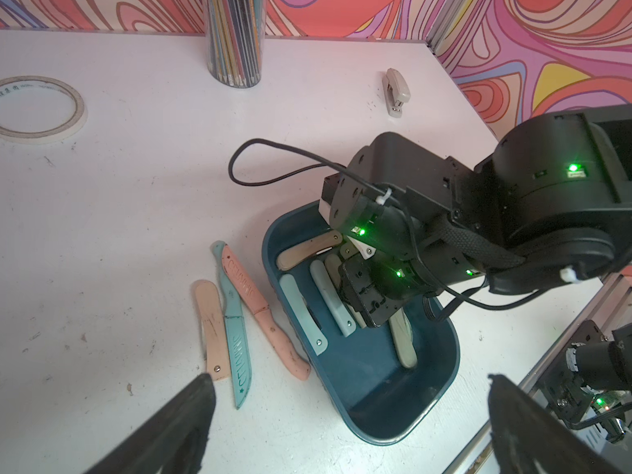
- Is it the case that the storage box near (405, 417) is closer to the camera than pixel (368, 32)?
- yes
